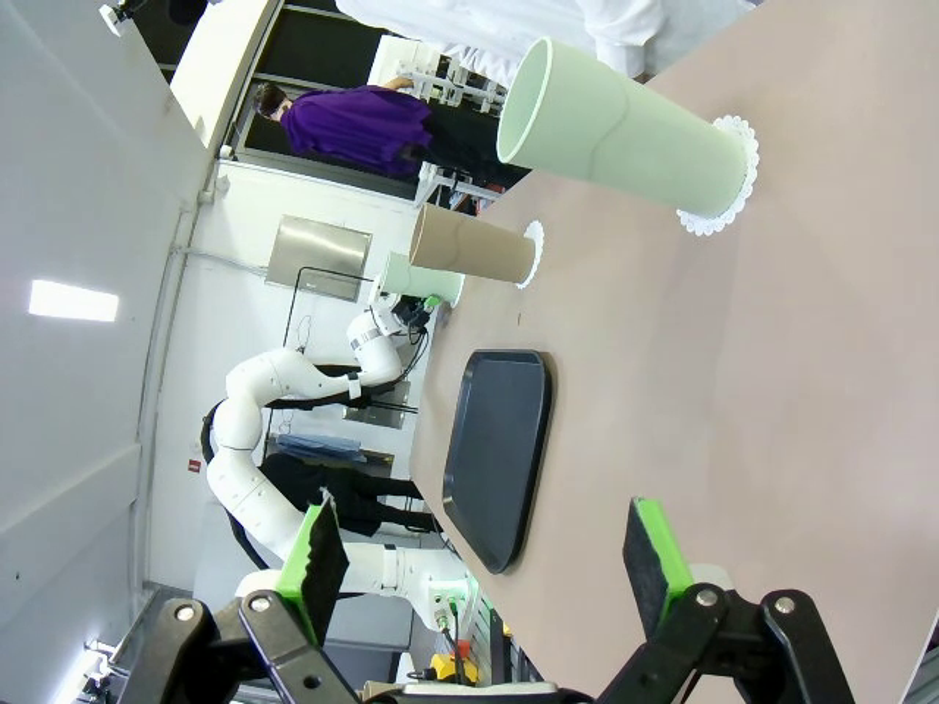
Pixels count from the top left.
The true width of the tan cup @ <451, 241> is 71 millimetres.
In this image, the depth of the tan cup @ <451, 241> is roughly 651 millimetres.
The direct distance between the tan cup @ <451, 241> and the mint cup @ <578, 121> works out to 384 millimetres.
